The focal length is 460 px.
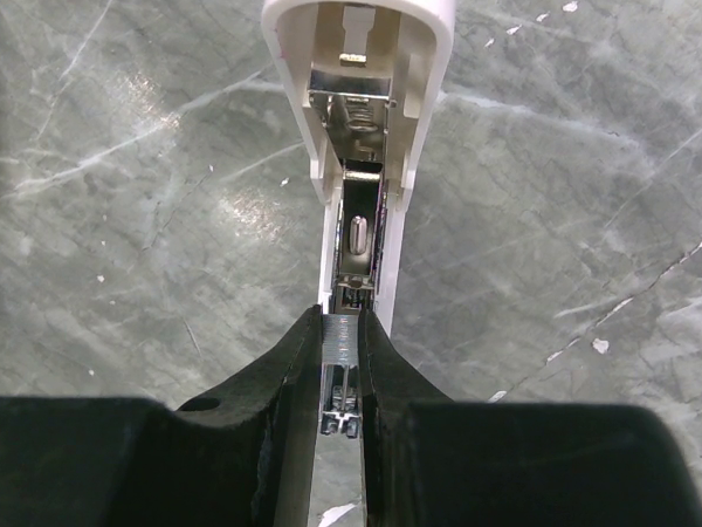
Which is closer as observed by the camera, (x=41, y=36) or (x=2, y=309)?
(x=41, y=36)

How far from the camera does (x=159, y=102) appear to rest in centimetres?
17.7

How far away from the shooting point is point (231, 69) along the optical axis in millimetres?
173

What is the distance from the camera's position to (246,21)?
6.64 inches

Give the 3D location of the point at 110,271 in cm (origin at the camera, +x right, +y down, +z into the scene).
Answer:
(-10.1, 0.3, 19.4)

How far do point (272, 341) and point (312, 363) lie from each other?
3.53 inches

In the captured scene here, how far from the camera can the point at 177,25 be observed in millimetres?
171

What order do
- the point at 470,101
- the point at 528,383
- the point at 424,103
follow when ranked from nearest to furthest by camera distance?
the point at 424,103 < the point at 470,101 < the point at 528,383

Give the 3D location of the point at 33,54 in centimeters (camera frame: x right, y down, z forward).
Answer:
(-12.2, -8.0, 17.7)

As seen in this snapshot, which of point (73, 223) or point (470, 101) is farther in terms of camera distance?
point (73, 223)

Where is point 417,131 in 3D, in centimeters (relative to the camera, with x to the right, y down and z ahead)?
(1.5, -3.0, 10.5)

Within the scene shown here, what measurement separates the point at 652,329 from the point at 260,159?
170mm

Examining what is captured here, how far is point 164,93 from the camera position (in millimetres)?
176

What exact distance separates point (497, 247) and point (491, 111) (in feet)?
0.168

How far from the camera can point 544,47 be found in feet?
0.535

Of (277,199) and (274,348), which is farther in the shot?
(277,199)

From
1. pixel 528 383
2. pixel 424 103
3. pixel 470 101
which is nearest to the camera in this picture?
pixel 424 103

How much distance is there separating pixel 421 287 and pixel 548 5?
4.38 inches

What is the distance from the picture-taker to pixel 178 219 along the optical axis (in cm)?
18.7

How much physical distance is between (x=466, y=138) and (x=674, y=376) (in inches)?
5.10

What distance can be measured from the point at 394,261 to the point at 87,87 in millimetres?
137

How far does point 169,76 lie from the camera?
175 millimetres

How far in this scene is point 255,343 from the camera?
196 mm
